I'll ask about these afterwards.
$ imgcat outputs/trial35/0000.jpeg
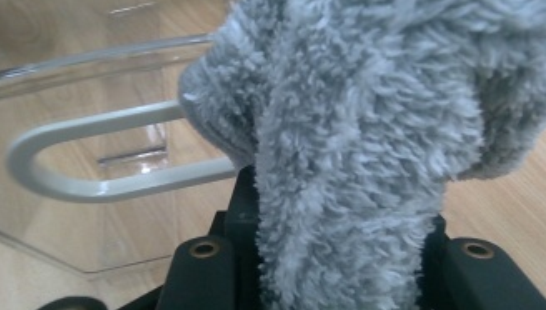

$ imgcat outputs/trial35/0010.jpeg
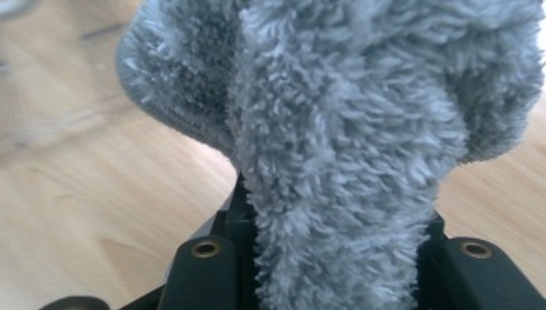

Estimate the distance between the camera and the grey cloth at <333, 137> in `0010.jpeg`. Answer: The estimated depth of the grey cloth at <333, 137> in `0010.jpeg` from the camera is 65mm.
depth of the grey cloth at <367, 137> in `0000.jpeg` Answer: The camera sees the grey cloth at <367, 137> in `0000.jpeg` at a depth of 63mm.
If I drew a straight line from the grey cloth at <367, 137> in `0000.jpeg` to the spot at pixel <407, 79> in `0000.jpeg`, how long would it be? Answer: The distance of the grey cloth at <367, 137> in `0000.jpeg` from the spot at pixel <407, 79> in `0000.jpeg` is about 12mm.
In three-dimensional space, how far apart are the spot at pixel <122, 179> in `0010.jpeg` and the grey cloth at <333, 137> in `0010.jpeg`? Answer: Measured point to point, the spot at pixel <122, 179> in `0010.jpeg` and the grey cloth at <333, 137> in `0010.jpeg` are 196mm apart.
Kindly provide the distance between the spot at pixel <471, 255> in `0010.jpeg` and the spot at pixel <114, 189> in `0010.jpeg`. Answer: The direct distance between the spot at pixel <471, 255> in `0010.jpeg` and the spot at pixel <114, 189> in `0010.jpeg` works out to 210mm.
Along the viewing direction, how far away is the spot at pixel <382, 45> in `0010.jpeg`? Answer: The depth of the spot at pixel <382, 45> in `0010.jpeg` is 63mm.
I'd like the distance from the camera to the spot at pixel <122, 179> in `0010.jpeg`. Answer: The depth of the spot at pixel <122, 179> in `0010.jpeg` is 230mm.
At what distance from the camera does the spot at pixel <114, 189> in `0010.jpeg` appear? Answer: The camera sees the spot at pixel <114, 189> in `0010.jpeg` at a depth of 227mm.
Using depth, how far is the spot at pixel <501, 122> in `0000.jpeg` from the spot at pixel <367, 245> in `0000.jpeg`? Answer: The distance from the spot at pixel <501, 122> in `0000.jpeg` to the spot at pixel <367, 245> in `0000.jpeg` is 35mm.
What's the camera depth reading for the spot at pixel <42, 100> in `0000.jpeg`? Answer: The camera is separated from the spot at pixel <42, 100> in `0000.jpeg` by 273mm.
